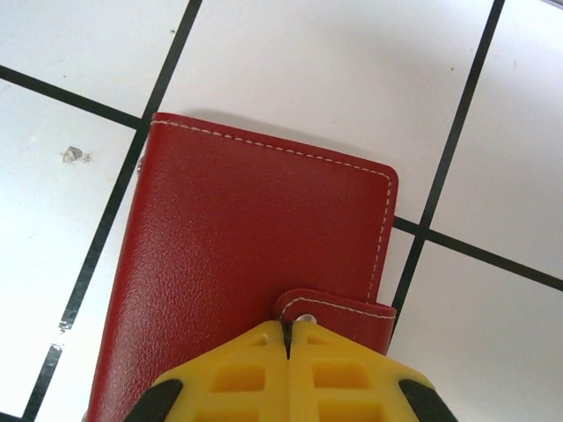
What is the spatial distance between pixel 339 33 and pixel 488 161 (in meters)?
0.07

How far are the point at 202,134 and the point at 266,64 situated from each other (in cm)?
3.5

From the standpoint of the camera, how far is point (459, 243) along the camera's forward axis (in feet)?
0.40

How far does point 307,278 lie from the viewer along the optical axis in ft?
0.34

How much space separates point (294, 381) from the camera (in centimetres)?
6.3

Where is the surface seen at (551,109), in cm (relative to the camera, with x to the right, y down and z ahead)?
(9.9, -3.9, 12.6)

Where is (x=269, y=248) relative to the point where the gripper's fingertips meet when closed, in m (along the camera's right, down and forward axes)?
(-0.006, -0.024, 0.010)

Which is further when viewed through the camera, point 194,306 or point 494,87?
point 494,87

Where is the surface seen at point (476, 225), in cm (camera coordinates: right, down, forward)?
(6.9, 0.4, 12.2)

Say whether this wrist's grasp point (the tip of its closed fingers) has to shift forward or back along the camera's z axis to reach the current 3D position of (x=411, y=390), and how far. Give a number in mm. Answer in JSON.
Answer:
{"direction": "back", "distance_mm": 34}

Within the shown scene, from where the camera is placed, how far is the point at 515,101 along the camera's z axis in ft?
0.41

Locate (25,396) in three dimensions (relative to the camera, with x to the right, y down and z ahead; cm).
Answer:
(-7.9, 5.6, 10.6)

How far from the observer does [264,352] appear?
0.242 ft

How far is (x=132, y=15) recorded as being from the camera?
0.370 ft

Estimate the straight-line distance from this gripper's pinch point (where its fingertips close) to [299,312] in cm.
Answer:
1.0

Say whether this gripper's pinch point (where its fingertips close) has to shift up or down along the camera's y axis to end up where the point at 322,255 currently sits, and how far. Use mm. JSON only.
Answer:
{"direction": "up", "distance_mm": 22}

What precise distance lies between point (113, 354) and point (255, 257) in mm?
49

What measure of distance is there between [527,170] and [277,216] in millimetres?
94

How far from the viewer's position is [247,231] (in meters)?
0.10

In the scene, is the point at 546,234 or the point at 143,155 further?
the point at 546,234

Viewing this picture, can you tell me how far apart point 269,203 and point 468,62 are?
8.9cm

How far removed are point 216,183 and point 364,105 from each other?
0.190ft

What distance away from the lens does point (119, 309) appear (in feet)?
0.32

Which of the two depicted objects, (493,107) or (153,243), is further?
(493,107)

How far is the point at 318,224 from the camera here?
0.345 feet
